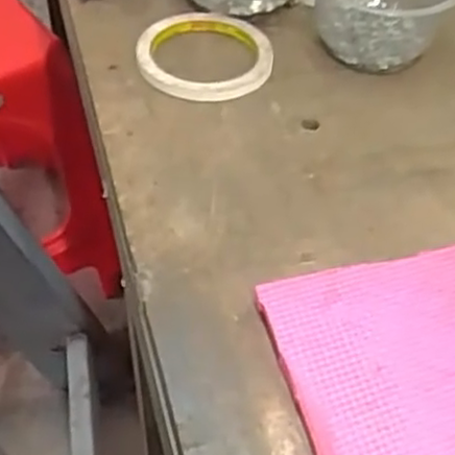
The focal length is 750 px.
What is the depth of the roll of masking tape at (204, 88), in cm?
55.7
